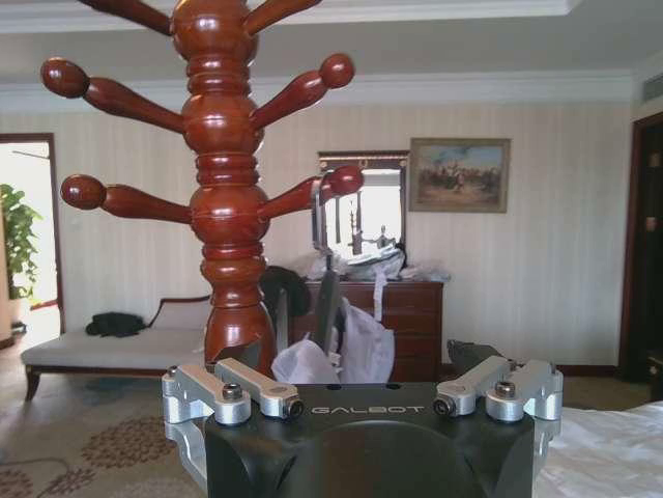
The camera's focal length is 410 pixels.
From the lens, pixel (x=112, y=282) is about 3.70 meters away.
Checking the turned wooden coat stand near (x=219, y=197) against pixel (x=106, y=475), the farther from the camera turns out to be pixel (x=106, y=475).
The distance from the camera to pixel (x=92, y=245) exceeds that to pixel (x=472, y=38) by 1.02 meters.
